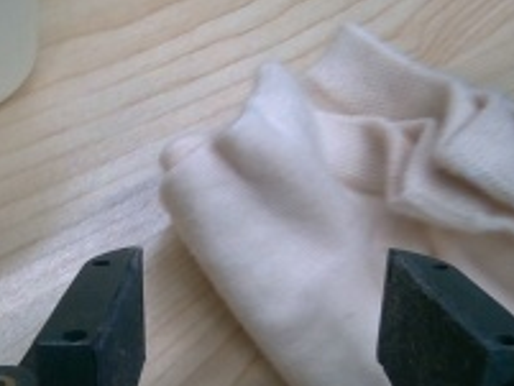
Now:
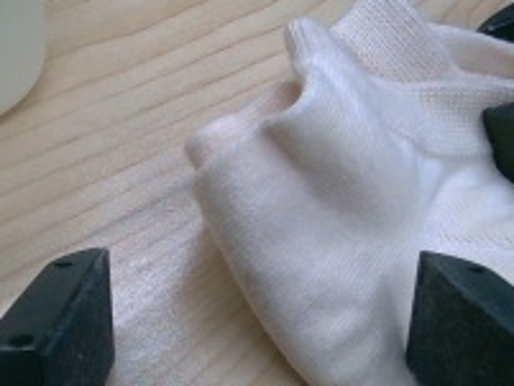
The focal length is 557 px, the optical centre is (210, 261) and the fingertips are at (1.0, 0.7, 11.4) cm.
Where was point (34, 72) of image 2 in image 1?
[27, 67]
